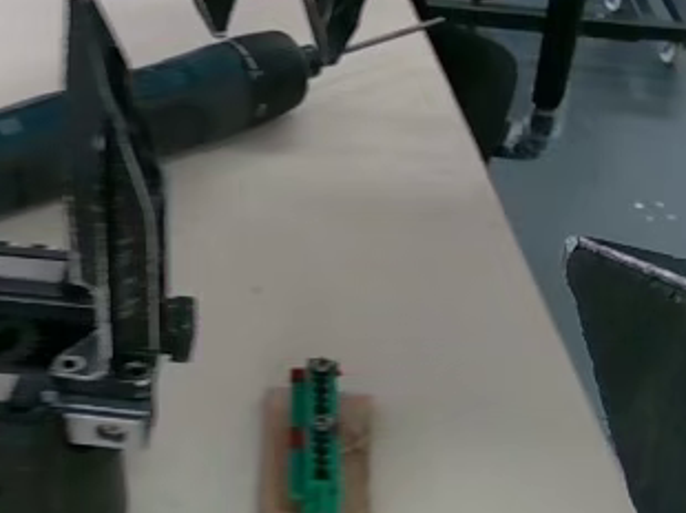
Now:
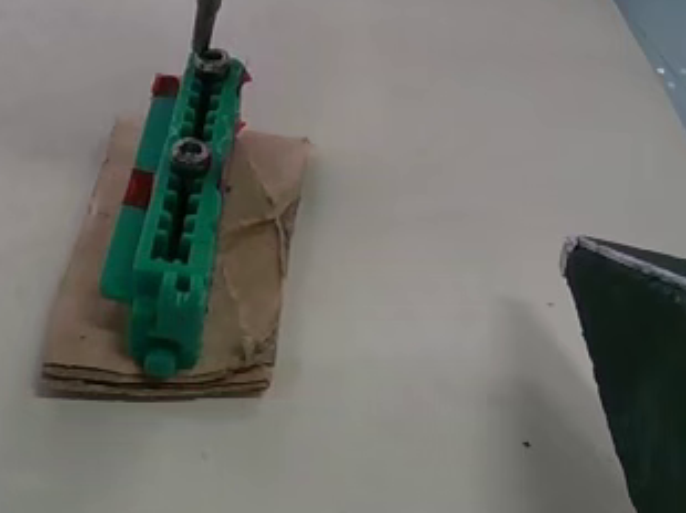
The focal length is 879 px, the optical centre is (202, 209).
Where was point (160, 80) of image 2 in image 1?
[293, 372]
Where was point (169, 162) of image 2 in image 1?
[311, 427]
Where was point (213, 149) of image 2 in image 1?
[333, 418]
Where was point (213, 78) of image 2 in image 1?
[323, 374]
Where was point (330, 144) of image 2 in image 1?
[381, 398]
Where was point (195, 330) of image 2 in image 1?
[335, 510]
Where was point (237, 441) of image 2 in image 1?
out of view
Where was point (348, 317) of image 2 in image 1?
[402, 497]
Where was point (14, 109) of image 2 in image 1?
[208, 386]
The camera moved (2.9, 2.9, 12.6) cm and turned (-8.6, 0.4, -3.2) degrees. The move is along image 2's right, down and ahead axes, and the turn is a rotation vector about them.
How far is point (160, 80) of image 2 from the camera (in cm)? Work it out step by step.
Match in image 1: (293, 372)
Lens distortion: small
With the camera's turn undone = (293, 372) rotated by (8.6, -0.4, 3.2) degrees = (280, 243)
Disparity in y = 243 - 80 = 163 px
Pixels from centre = 243 - 209 = 34 px
Depth = (focal length · move down - pixels from centre · move ahead) / disparity = (879 · 2.9 - 34 · 12.6) / 163 = (2549.1 - 428.4) / 163 = 2120.7 / 163 = 13.0 cm
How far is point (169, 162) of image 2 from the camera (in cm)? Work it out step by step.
Match in image 1: (311, 427)
Lens distortion: small
With the camera's turn undone = (311, 427) rotated by (8.6, -0.4, 3.2) degrees = (294, 296)
Disparity in y = 296 - 162 = 134 px
Pixels from centre = 296 - 209 = 87 px
Depth = (focal length · move down - pixels from centre · move ahead) / disparity = (879 · 2.9 - 87 · 12.6) / 134 = (2549.1 - 1096.2) / 134 = 1452.9 / 134 = 10.8 cm
